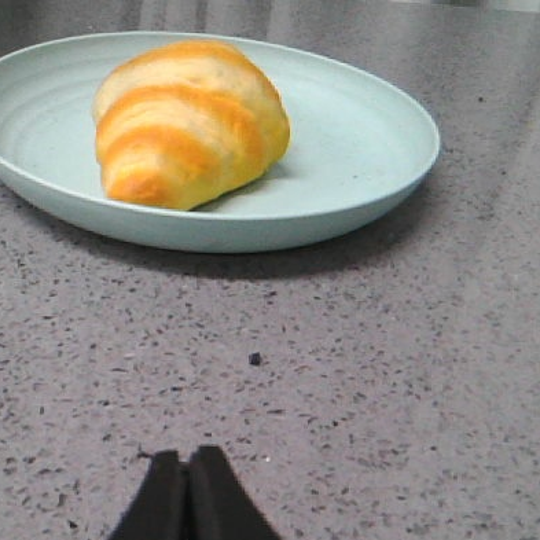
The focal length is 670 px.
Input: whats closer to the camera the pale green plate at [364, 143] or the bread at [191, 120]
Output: The bread is nearer.
